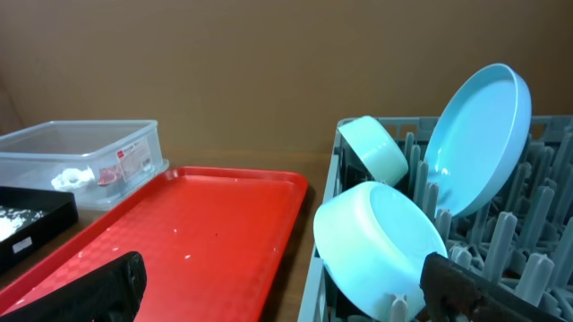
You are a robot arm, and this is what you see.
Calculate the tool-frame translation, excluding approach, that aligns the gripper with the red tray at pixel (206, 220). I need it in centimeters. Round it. Left by 12 cm / down by 20 cm
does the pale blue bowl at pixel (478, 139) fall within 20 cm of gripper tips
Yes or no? No
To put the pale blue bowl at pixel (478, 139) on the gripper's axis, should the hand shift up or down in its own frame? Down
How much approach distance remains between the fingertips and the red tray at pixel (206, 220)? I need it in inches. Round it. Approximately 12 in
